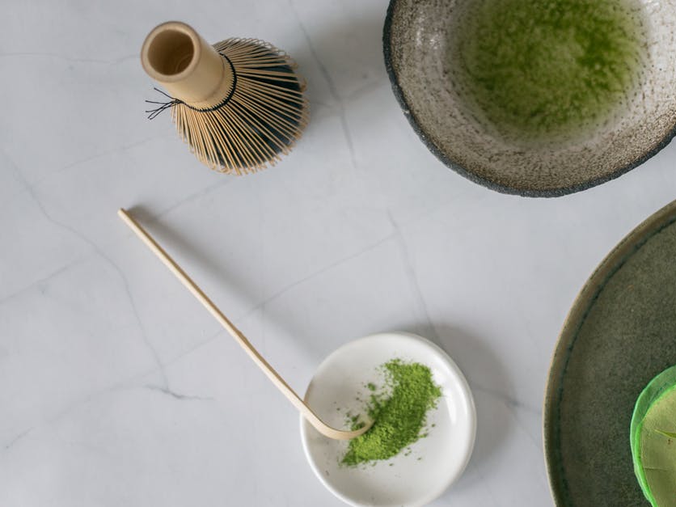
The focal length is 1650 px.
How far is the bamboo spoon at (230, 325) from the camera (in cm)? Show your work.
Edge pixels: (117, 213), (368, 430)
Real span across the view: about 16.7 cm
Span in the image = sqrt((368 - 117)^2 + (430 - 213)^2) = 332 px
Distance = focal length * real span / span in the image = 1650 * 16.7 / 332 = 83.0 cm
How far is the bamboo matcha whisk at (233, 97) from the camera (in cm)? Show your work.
Edge pixels: (146, 101), (307, 101)
Real span across the view: about 7.9 cm
Span in the image = 307 - 146 = 161 px
Distance = focal length * real span / span in the image = 1650 * 7.9 / 161 = 81.0 cm
